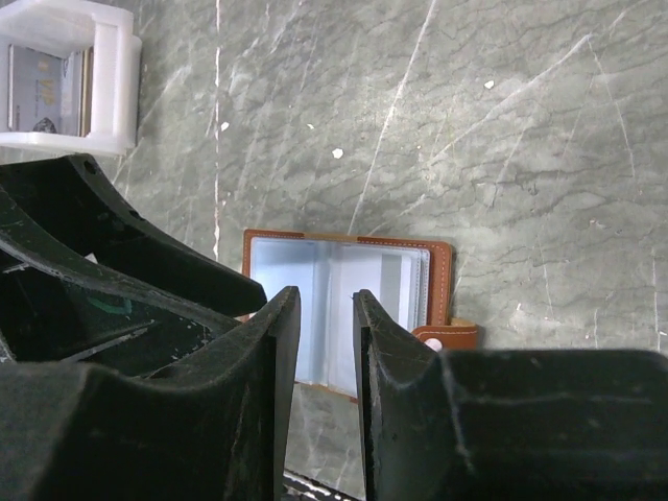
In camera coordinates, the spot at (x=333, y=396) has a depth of 0.270 metres.
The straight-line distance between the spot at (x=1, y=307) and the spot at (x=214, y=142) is 0.213 metres.
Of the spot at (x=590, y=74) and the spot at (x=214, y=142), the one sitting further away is the spot at (x=214, y=142).
